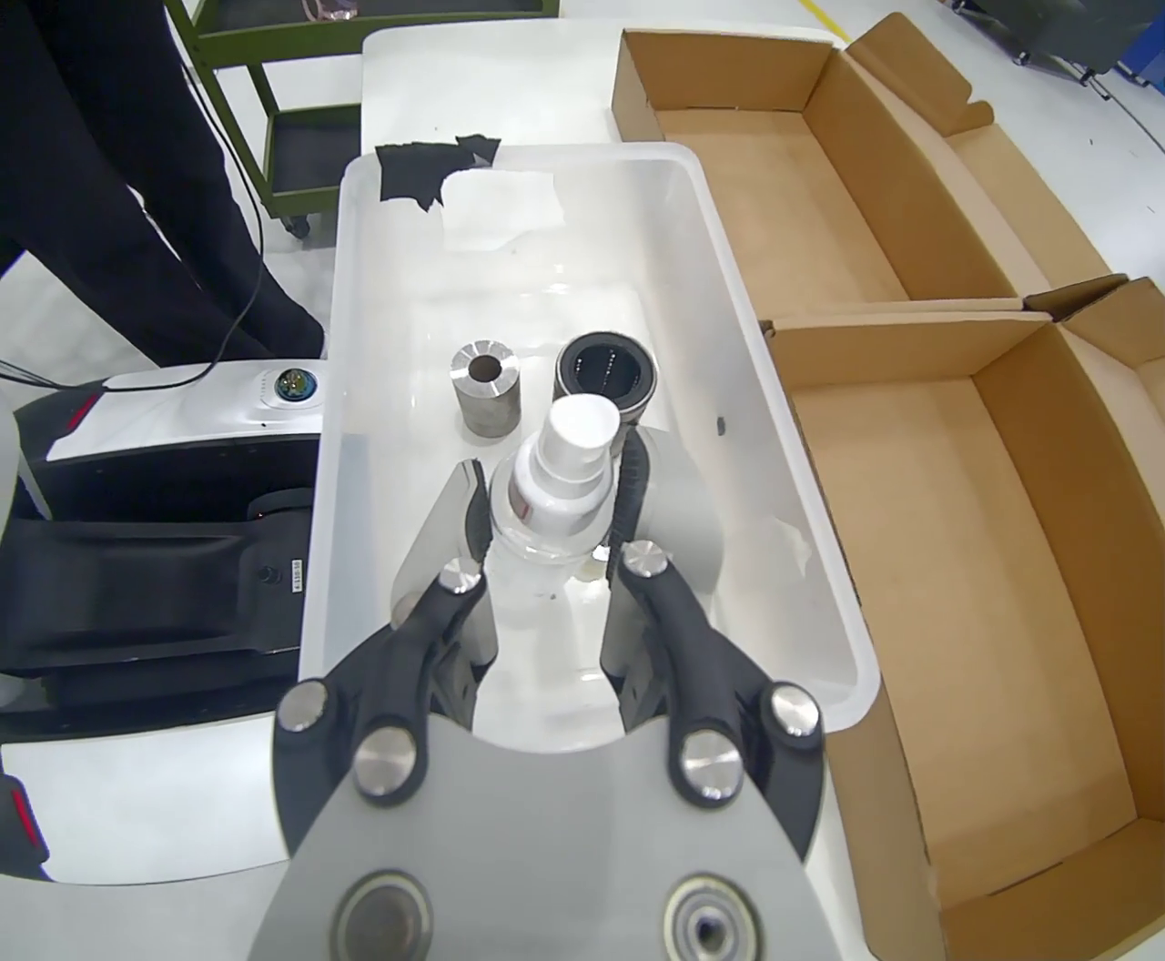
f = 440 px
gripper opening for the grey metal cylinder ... 3.5 cm.
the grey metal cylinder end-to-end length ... 5.9 cm.
